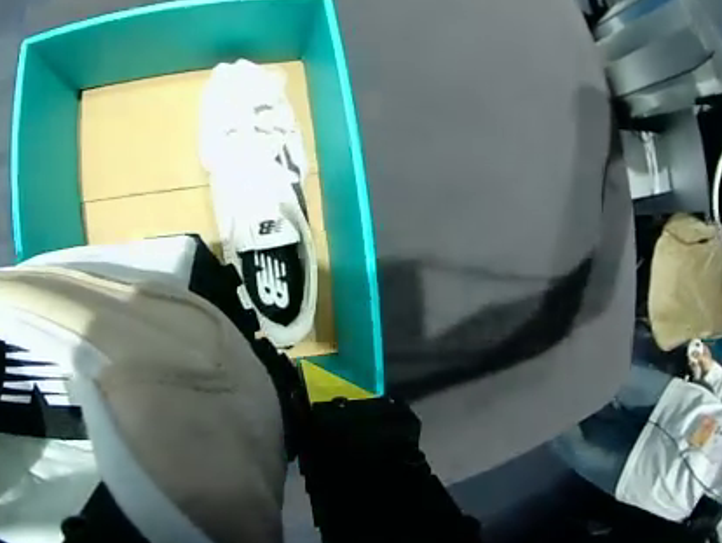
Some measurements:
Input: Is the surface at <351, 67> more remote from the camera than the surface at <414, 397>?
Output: Nope
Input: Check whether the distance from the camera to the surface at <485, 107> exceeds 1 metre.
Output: Nope
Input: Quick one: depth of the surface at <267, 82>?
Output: 0.327 metres
